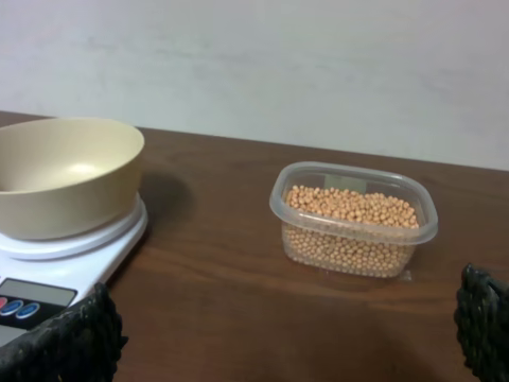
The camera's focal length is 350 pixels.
Q: Which half of the photo could you skip when looking for the part of the white scale seen at (13,280), right or left?
(1) left
(2) right
A: 2
Q: Which side of the photo is the white scale seen at (13,280) not on, left or right?
(1) right
(2) left
A: 1
